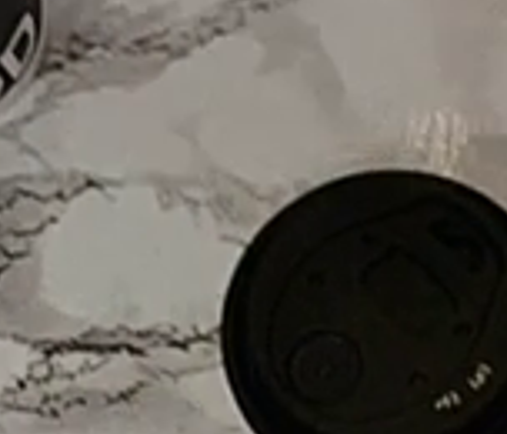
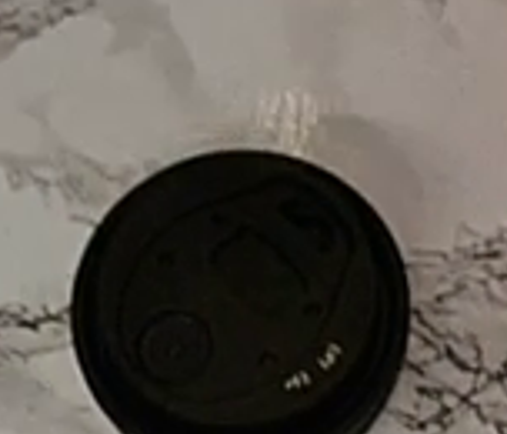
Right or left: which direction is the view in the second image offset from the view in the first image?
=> Right
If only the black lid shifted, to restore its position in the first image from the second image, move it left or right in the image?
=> Right
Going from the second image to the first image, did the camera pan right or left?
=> Left
